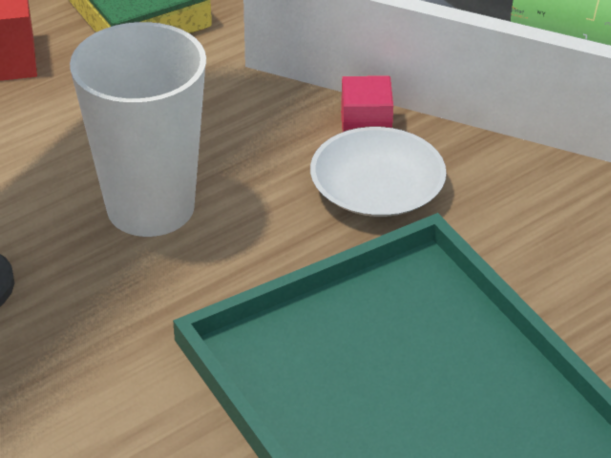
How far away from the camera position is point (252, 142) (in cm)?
90.7

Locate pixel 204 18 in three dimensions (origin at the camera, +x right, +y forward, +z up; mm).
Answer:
(-68, 989, 143)

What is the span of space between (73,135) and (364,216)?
0.637ft

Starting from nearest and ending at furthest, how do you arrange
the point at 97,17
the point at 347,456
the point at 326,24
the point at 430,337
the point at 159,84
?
1. the point at 347,456
2. the point at 430,337
3. the point at 159,84
4. the point at 326,24
5. the point at 97,17

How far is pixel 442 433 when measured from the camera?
73.3 cm

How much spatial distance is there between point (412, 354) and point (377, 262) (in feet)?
0.234

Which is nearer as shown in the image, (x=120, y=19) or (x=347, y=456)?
(x=347, y=456)

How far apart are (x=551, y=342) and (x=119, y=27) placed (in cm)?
29.3

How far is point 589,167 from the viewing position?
2.925 ft

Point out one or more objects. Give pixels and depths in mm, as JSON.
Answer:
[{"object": "cup", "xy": [142, 131], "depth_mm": 779}, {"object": "bowl", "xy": [378, 171], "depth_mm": 881}]

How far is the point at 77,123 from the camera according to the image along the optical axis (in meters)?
0.920

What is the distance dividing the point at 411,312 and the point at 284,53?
23.0 cm

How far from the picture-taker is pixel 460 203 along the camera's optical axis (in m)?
0.866

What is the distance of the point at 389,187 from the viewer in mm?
870

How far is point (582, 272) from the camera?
0.824 meters

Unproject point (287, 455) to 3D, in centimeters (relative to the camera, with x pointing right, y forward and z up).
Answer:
(-0.9, 72.2, -11.2)

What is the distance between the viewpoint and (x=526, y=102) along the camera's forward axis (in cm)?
89.2

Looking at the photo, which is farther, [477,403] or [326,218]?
[326,218]
